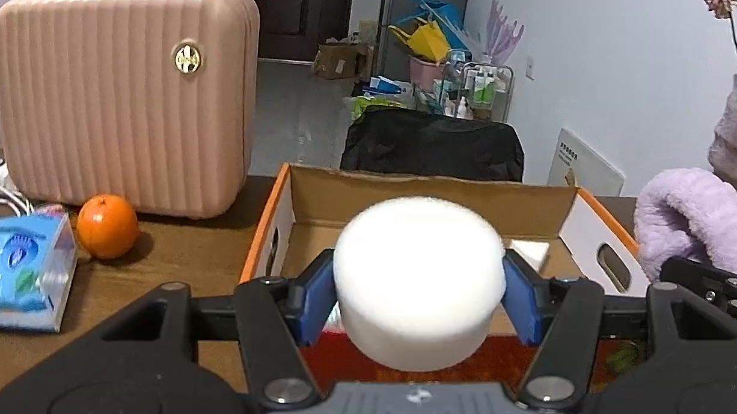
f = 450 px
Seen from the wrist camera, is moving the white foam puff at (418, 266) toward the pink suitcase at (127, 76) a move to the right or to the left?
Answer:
Left.
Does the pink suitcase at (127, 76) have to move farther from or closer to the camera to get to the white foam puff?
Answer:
Closer.
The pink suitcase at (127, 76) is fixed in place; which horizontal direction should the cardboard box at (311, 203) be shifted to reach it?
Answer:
Left.
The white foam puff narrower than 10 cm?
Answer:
Yes.
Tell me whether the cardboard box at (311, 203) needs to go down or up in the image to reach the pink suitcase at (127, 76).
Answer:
Up.
